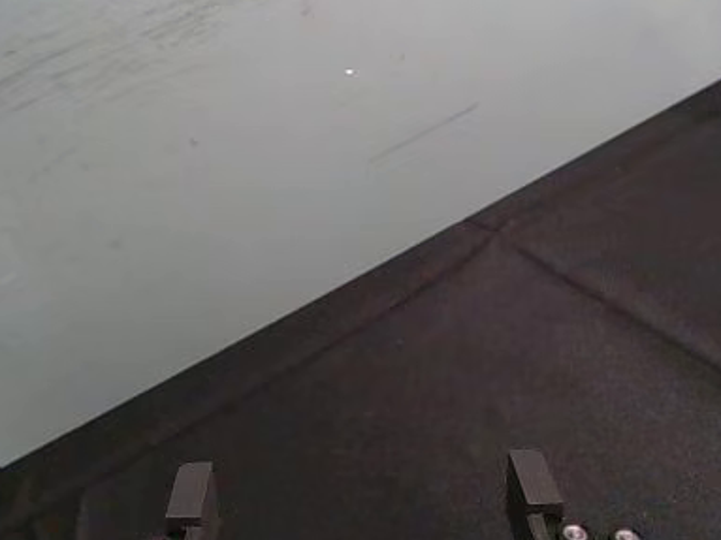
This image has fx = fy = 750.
<question>What's the depth of the spot at <106, 64> in this frame? In mm, please. A rough figure will do.</question>
<answer>603</answer>
<question>Quick one: depth of the spot at <268, 262>? In mm, please. A rough figure will do.</question>
<answer>690</answer>
<question>I'd like to know which is nearer the camera: the spot at <384, 367> or the spot at <400, 452>.</question>
<answer>spot at <400, 452></answer>
<question>What's the depth to the spot at <384, 251>? In mm, please. A rough figure will do.</question>
<answer>712</answer>
